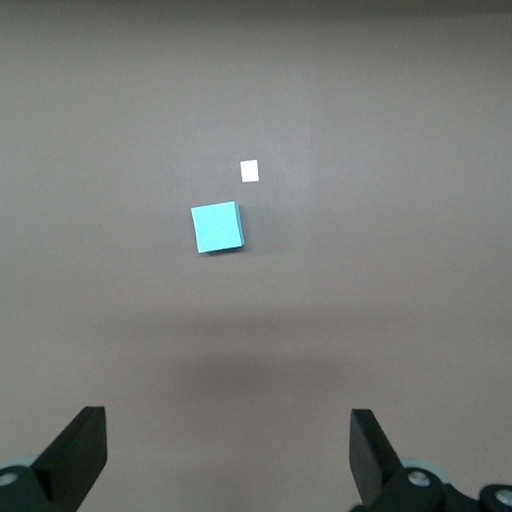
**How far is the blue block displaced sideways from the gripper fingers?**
Left by 0.044 meters.

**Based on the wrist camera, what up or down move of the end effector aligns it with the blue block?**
Up by 0.080 meters.

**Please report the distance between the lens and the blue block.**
0.553 meters.

